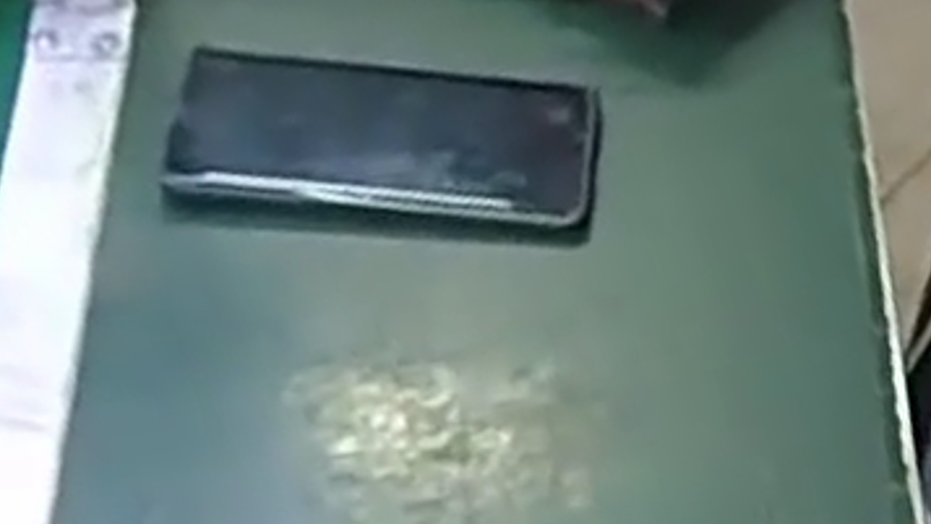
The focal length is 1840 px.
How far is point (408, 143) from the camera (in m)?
0.71
